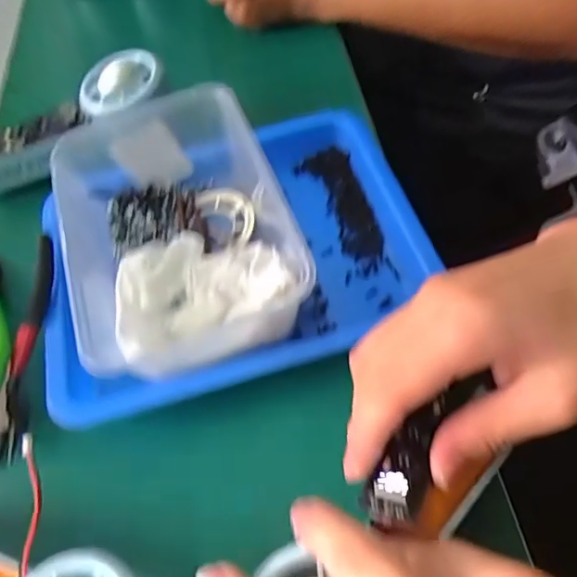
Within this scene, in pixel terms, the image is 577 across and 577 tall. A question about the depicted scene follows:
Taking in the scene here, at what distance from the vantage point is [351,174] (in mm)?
355

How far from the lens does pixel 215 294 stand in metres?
0.29

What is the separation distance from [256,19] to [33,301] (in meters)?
0.32

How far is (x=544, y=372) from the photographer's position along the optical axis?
0.676 ft

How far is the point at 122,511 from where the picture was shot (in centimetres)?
26.5

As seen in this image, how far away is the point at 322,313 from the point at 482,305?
11.8 centimetres

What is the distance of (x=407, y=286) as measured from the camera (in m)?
0.31

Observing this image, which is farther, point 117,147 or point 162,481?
point 117,147

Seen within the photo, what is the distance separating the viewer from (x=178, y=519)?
0.862 ft

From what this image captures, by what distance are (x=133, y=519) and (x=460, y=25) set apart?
40.9 centimetres

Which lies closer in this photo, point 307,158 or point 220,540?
point 220,540

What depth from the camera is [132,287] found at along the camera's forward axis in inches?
11.37

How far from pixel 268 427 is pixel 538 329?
0.14m

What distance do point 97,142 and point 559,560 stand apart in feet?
1.21

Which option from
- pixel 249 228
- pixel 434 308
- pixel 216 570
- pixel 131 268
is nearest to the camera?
pixel 216 570

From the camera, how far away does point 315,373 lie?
0.885 ft

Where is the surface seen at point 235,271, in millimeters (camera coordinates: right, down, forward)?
(-30, -9, 295)

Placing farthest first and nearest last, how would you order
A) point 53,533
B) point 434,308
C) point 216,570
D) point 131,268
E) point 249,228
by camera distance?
point 249,228, point 131,268, point 53,533, point 434,308, point 216,570

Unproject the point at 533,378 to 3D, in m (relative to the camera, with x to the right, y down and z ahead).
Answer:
(0.096, 0.035, 0.208)

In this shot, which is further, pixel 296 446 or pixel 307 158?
pixel 307 158

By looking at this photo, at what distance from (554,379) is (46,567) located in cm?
20.5

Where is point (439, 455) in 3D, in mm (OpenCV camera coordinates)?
(60, 67, 212)

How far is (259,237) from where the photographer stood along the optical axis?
1.117 feet
